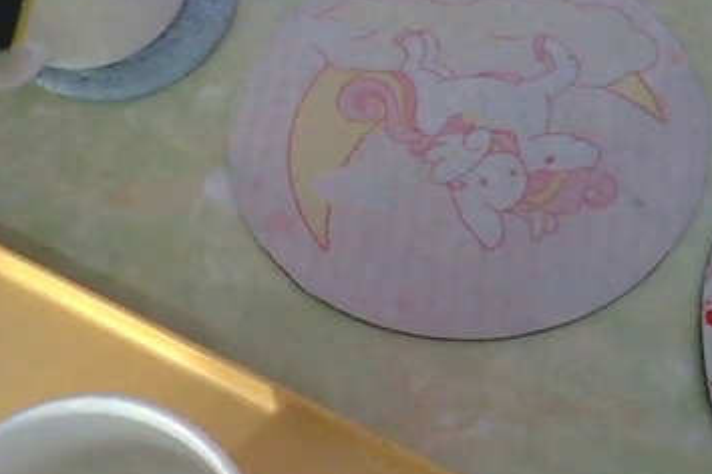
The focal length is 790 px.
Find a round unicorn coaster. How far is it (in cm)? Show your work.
Pixel: (469, 135)
Edges: (230, 144), (706, 144)
Span in the image = 706 − 230 = 476 px
Actual span ≈ 18.0 cm
Depth = focal length × actual span ÷ span in the image = 790 × 18.0 ÷ 476 = 29.9 cm
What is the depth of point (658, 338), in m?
0.266
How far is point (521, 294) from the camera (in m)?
0.277
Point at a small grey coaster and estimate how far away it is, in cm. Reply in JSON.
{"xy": [206, 15], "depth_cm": 33.9}
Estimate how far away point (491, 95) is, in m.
0.307
